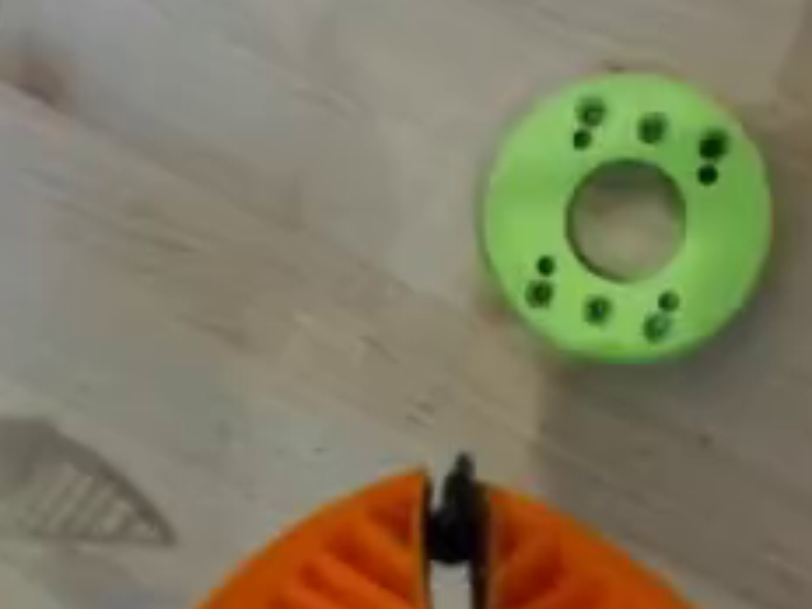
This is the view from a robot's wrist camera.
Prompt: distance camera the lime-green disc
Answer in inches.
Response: 15.5 inches

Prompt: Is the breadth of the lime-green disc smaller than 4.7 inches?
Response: yes

